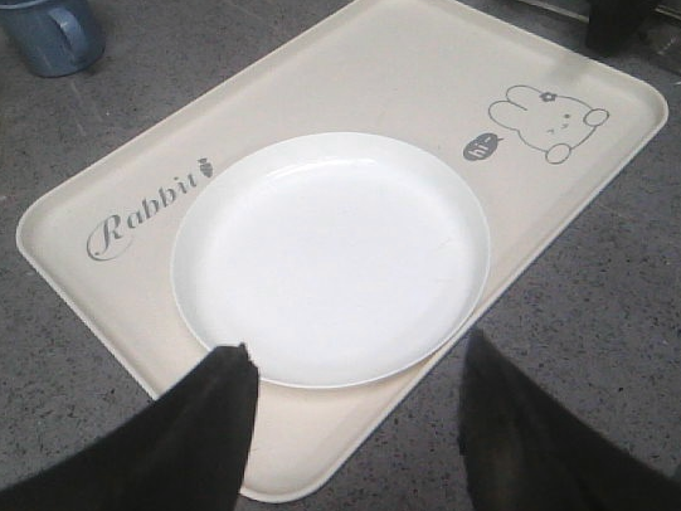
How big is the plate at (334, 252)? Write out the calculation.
Real span ≈ 18.2 cm
Edge pixels: (173, 259), (490, 259)
Apparent span = 490 - 173 = 317 px
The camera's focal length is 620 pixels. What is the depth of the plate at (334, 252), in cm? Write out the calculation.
Depth = focal length × real span / apparent span = 620 × 18.2 / 317 = 35.6 cm
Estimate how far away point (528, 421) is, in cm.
8.9
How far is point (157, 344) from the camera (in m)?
0.344
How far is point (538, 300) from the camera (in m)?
0.351
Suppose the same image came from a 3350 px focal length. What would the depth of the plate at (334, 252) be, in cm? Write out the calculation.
Depth = focal length × real span / apparent span = 3350 × 18.2 / 317 = 192.3 cm
